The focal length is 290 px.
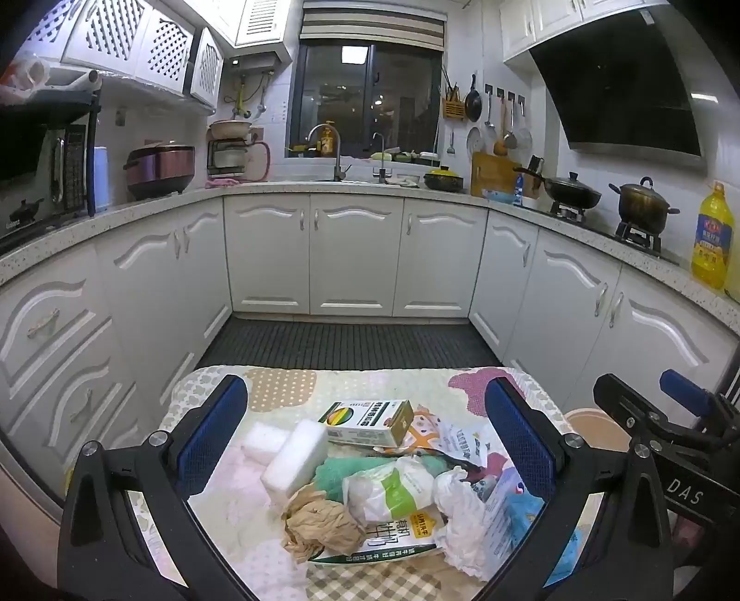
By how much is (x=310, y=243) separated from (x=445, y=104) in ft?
4.35

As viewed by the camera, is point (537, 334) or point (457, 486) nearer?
point (457, 486)

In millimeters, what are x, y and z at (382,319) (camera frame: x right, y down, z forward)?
(91, 96, 1611)

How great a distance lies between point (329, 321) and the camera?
1.60 m

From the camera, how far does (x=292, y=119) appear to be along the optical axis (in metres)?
1.66

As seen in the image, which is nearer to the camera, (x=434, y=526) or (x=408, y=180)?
(x=434, y=526)

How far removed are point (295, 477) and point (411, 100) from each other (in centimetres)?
222.6

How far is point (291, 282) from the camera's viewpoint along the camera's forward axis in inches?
58.43

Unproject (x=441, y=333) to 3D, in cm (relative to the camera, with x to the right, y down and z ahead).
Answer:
(42.0, 17.3, 155.8)

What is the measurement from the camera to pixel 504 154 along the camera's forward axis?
1.47 meters

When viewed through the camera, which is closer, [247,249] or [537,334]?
[537,334]

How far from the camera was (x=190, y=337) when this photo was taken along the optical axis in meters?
1.01

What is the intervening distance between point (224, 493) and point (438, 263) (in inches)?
56.48

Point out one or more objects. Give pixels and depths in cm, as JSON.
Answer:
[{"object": "patterned cloth", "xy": [287, 384], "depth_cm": 40.3}, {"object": "dark floor mat", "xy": [347, 342], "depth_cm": 142.8}, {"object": "crumpled brown paper", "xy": [319, 523], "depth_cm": 15.7}, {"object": "small carton", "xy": [370, 423], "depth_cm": 27.9}]

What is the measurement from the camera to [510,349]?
1.17m

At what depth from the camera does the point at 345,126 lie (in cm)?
173.3

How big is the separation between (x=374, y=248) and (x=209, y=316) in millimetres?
885

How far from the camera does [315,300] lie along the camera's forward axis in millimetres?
1541
